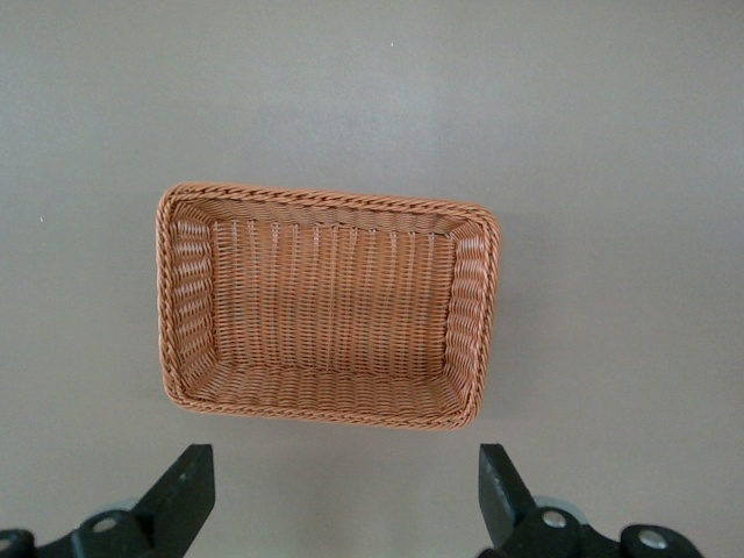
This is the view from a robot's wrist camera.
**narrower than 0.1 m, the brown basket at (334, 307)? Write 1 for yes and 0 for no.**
0

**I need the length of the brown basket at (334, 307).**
0.338 m

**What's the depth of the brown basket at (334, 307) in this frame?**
0.517 m

